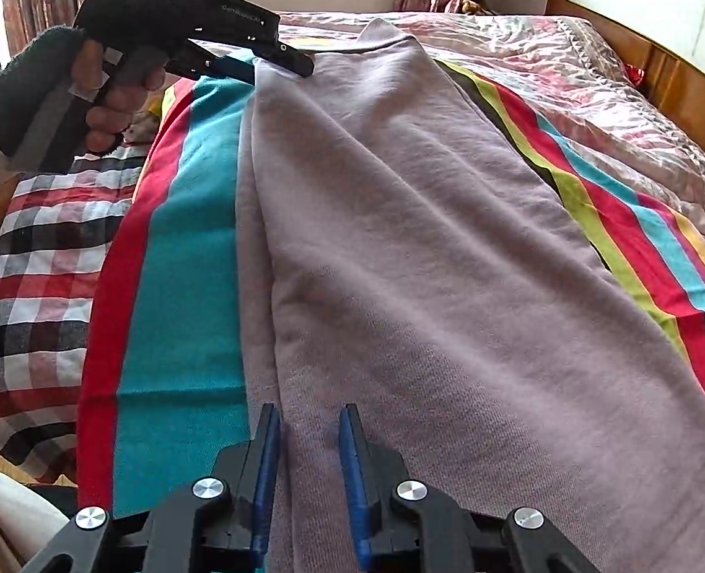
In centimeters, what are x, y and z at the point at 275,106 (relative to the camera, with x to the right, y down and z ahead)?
(-4.6, -11.7, 22.4)

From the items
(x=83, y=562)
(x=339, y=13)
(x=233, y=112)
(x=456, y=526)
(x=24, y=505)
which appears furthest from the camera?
(x=339, y=13)

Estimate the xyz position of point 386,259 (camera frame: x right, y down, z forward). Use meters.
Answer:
(0.015, -0.012, 0.170)

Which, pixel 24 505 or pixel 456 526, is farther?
pixel 24 505

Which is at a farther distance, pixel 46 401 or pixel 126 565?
pixel 46 401

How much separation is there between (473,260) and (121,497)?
180 millimetres

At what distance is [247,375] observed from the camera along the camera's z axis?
13.9 centimetres

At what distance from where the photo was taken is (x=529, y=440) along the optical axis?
120mm

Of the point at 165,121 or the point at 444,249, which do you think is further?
the point at 165,121

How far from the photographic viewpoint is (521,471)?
0.376 ft

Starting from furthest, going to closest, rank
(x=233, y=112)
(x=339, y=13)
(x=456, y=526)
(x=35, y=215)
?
1. (x=339, y=13)
2. (x=35, y=215)
3. (x=233, y=112)
4. (x=456, y=526)

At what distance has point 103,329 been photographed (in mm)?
147

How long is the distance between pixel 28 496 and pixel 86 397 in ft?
0.519

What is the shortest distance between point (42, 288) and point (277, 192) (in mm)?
383

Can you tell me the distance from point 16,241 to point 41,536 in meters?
0.422

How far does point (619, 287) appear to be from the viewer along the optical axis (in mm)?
174

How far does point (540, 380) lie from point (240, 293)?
0.134 meters

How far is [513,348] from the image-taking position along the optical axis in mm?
150

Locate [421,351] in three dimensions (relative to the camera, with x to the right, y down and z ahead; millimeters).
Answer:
(26, 24, 138)

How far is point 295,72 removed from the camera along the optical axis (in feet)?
0.874

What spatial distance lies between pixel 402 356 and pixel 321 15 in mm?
1460

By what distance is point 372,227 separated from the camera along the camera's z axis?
18.2 cm

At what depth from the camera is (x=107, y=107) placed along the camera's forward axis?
192 mm
